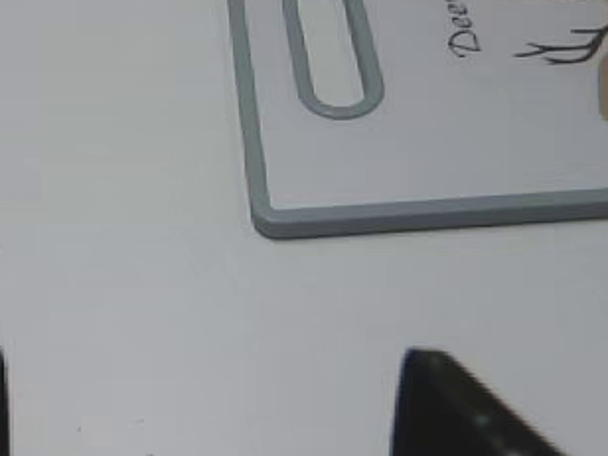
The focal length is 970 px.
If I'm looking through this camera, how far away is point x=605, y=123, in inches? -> It's roughly 17.6 inches from the lens.
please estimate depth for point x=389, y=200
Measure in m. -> It's about 0.419 metres away.
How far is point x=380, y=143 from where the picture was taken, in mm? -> Close to 438 millimetres.
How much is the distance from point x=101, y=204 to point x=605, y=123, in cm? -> Just about 22.5 centimetres.
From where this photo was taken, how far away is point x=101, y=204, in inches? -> Estimated at 16.6 inches.
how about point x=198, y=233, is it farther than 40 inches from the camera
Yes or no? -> no
